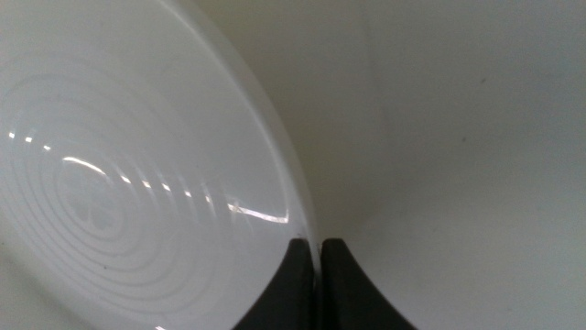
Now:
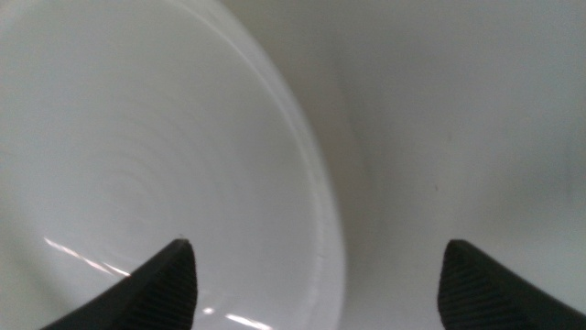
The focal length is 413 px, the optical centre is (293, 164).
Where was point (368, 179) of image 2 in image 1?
[377, 123]
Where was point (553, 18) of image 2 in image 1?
out of view
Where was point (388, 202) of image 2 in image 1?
[400, 150]
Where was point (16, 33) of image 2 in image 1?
out of view
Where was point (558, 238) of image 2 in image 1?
out of view
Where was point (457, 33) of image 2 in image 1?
out of view
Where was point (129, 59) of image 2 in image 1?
out of view
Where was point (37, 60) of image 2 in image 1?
out of view
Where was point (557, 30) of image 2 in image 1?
out of view
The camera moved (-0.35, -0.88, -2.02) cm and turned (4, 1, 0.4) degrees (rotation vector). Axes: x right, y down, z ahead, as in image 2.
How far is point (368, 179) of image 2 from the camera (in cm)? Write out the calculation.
Match in image 1: (377, 123)
Lens distortion: small
Without the rotation = (377, 123) rotated by (-4, -1, -0.4) degrees = (369, 151)
Shift in y = 151 - 179 = -28 px
Pixels from centre = 151 - 164 = -13 px
Depth = (focal length * move down - pixels from centre * move ahead) / shift = (413 * (-0.88) - (-13) * (-2.02)) / (-28) = (-363.44 - 26.26) / (-28) = -389.7 / (-28) = 13.9 cm
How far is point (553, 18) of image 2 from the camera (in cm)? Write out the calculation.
Match in image 1: out of view, so can't triangulate
Depth by eye: about 11.1 cm
